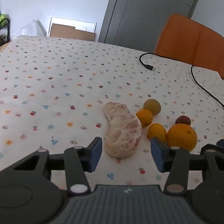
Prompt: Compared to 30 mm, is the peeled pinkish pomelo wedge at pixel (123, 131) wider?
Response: yes

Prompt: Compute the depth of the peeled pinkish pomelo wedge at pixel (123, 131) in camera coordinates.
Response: 189 mm

